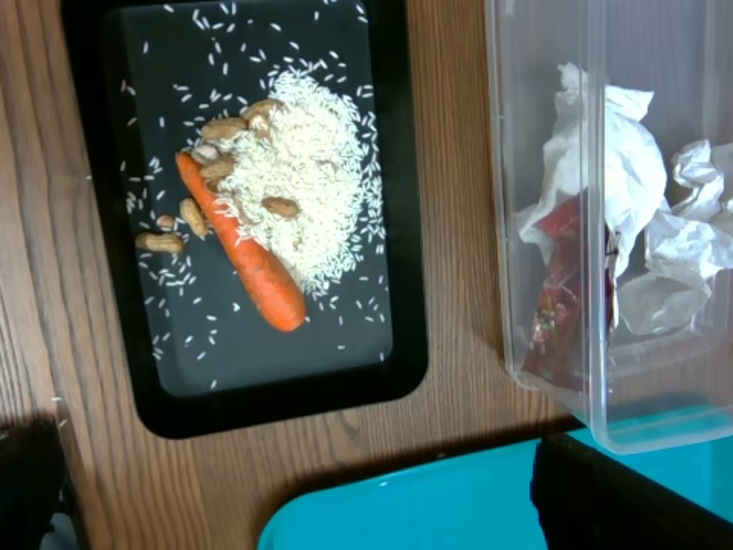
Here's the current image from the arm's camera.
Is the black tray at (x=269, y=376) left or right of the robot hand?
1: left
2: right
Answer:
1
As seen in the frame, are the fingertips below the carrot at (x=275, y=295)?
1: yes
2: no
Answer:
1
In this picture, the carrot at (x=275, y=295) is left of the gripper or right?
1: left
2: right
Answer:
1
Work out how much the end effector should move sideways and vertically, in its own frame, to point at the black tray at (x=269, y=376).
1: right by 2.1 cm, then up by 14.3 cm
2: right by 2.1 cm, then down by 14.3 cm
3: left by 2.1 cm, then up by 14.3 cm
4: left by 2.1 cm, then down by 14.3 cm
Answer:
4
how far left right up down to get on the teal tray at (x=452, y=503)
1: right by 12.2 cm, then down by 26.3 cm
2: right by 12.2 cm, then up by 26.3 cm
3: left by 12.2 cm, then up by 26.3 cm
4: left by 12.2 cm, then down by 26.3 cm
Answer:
1
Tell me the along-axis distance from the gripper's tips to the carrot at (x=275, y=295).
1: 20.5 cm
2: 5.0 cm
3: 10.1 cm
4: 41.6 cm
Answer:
1
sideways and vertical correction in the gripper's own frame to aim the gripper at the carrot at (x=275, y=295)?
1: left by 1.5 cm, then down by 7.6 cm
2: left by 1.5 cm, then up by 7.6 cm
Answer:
1
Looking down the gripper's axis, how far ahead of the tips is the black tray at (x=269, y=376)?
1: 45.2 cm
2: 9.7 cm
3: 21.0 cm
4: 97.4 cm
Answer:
3
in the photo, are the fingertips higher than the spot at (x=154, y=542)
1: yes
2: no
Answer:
1
